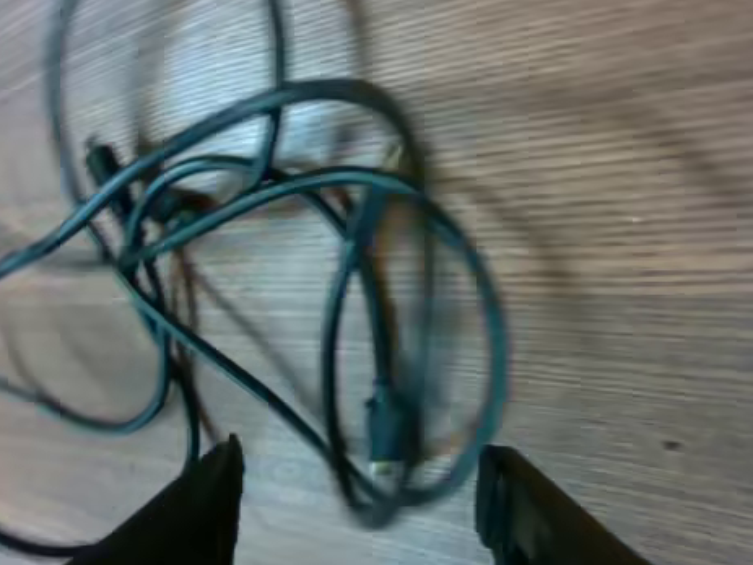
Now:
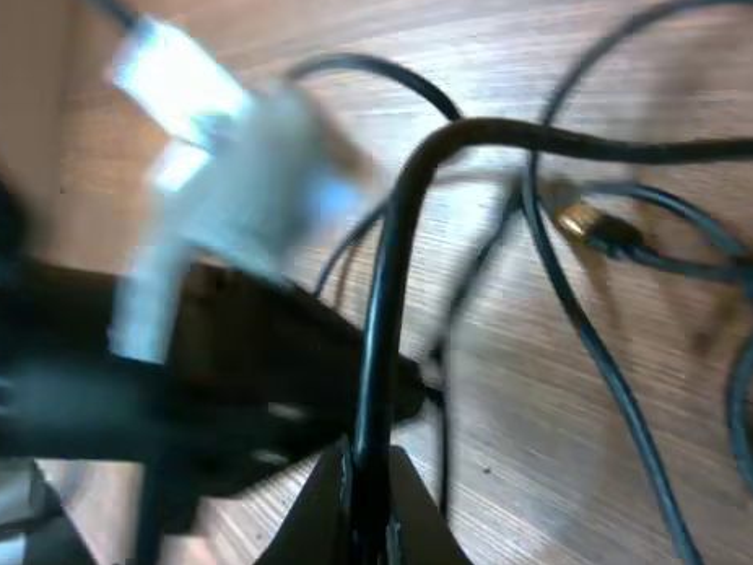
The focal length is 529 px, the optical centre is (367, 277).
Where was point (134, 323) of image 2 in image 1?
out of view
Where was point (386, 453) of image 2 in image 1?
on the gripper
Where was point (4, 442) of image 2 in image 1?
moved
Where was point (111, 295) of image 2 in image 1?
moved
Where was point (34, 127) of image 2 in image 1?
out of view
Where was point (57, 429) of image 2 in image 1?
out of view
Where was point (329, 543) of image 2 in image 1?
on the gripper
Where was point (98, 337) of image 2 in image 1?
out of view
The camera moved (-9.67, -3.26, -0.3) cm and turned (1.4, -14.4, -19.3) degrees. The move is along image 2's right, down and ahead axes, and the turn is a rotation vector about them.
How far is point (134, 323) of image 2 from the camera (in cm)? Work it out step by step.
In image 1: out of view, so can't triangulate
Estimated depth ~ 13.9 cm
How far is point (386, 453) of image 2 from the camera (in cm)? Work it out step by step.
In image 1: it moves with the camera, so can't triangulate
Estimated depth ~ 8.5 cm
